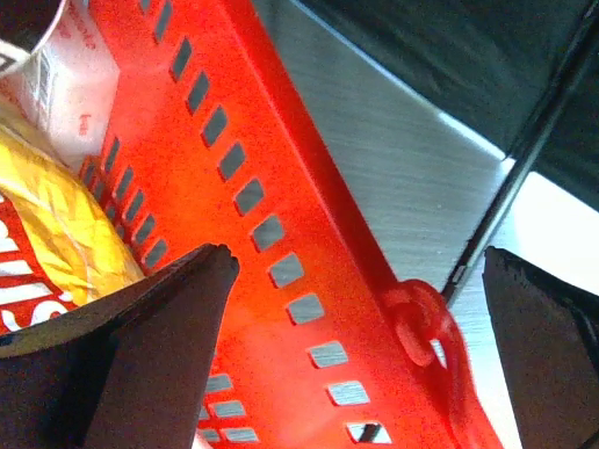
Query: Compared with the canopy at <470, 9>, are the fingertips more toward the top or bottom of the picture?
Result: bottom
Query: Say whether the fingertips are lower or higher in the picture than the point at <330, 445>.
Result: higher
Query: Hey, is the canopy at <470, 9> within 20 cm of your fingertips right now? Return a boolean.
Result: false
